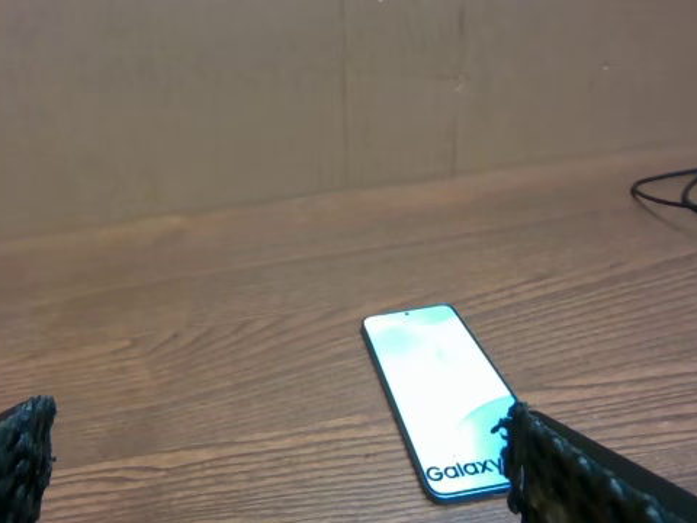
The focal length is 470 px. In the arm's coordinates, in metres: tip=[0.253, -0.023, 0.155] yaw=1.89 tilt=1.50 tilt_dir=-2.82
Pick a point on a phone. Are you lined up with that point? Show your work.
Phone: pixel (450, 394)
Where the gripper would land, going straight down: below the image
Error right in the image ≈ 0.093 m
Error up in the image ≈ 0.154 m
Image right, in the arm's axes = (cos(yaw), sin(yaw)) = (cos(1.89), sin(1.89)) = (-0.314, 0.949)
Image up, in the arm's axes = (-sin(yaw), cos(yaw)) = (-0.949, -0.314)
Move = error right × image right + error up × image up = 0.093 × (-0.314, 0.949) + 0.154 × (-0.949, -0.314) = (-0.175, 0.040) m
Goal = tip + move = (0.253, -0.023) + (-0.175, 0.040) = (0.078, 0.017) m
Distance to move = √((-0.175)² + 0.040²) = 0.180 m
Lined up (within 0.02 m)? 0.180 ≥ 0.02, so no
